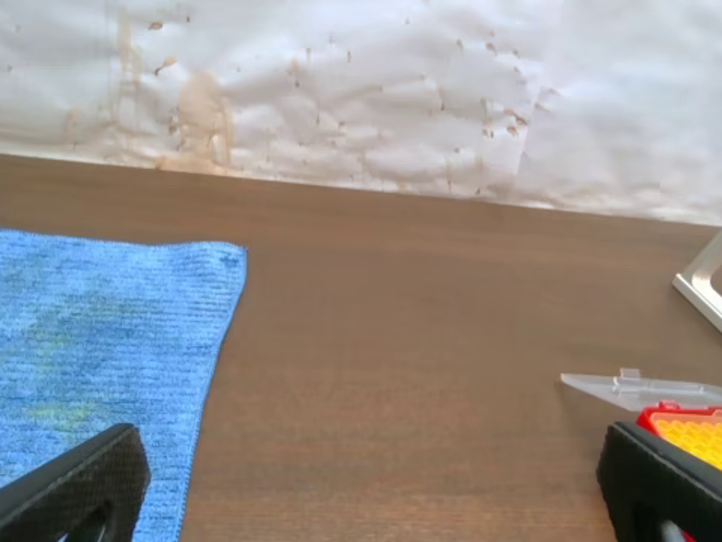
**Question:** The blue cloth at 59,330 — how far ahead of the fingertips along the approach axis? In mm, please.
**Answer:** 197 millimetres

**Question:** Is the blue cloth at 59,330 to the gripper's left or to its right?
**Answer:** left

